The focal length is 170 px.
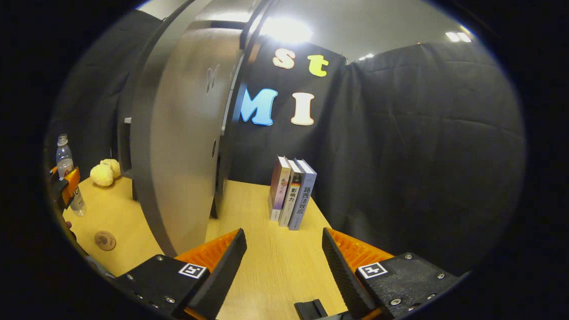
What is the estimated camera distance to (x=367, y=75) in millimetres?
908

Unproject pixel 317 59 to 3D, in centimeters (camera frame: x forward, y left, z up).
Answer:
(113.9, -29.4, 100.2)

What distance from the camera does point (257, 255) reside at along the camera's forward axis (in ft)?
1.249

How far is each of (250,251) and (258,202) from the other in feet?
0.885

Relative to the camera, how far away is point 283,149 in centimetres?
101.4

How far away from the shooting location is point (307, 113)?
106.8cm

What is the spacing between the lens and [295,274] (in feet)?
1.096

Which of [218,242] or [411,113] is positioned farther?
[411,113]

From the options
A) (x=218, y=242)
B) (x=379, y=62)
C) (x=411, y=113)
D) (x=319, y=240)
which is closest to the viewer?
(x=218, y=242)

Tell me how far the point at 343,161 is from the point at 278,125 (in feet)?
1.583

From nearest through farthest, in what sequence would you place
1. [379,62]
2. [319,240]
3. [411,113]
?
[319,240] < [411,113] < [379,62]

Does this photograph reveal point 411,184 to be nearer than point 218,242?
No

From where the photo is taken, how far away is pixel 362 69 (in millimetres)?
964

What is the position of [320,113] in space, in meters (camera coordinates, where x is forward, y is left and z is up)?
(1.095, -0.258, 0.376)

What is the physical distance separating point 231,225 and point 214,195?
142 millimetres

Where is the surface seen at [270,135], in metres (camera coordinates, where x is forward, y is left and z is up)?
(0.985, 0.089, 0.173)

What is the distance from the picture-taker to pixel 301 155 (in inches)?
41.49

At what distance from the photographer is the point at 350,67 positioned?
3.565ft

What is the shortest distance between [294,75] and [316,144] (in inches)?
24.48

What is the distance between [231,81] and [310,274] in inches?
23.89

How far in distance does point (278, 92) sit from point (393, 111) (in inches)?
29.50

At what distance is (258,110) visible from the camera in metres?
0.959

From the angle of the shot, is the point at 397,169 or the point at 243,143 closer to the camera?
the point at 397,169
